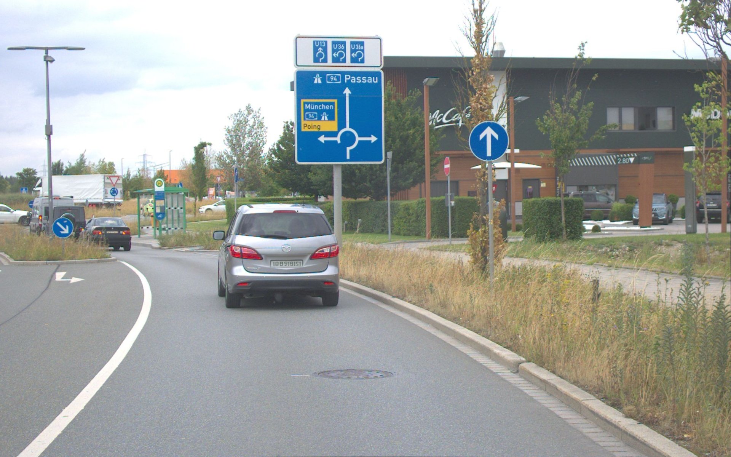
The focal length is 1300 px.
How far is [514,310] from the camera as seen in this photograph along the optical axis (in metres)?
15.8

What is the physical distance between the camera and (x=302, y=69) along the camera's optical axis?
35690 millimetres

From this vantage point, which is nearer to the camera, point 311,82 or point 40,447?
point 40,447

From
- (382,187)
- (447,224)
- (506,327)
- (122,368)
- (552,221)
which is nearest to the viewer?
(122,368)

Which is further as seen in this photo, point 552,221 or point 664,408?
point 552,221

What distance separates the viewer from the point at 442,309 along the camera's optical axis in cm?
1803

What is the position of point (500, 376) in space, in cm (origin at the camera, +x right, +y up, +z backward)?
(122, -136, -1163)

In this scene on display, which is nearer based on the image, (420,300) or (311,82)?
(420,300)

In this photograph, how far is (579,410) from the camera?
32.0 feet

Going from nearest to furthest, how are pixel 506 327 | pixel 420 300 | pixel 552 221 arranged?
pixel 506 327 → pixel 420 300 → pixel 552 221

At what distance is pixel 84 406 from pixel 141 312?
9734 mm

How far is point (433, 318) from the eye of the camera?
57.0 ft

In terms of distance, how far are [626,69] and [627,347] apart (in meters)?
68.0

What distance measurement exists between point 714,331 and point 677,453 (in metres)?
3.14

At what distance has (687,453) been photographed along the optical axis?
763 cm

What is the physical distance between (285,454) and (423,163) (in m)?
48.4

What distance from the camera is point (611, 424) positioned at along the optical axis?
8.75 m

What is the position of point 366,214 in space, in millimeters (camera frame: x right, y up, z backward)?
(175, 436, -58845)

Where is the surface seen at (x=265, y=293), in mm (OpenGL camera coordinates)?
(-1440, -1023, -19236)

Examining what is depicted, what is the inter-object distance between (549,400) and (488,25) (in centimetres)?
1117

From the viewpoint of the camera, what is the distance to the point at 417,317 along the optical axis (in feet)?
60.8

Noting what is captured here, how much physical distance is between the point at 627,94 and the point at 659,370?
7091 centimetres

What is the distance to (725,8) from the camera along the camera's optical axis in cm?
959
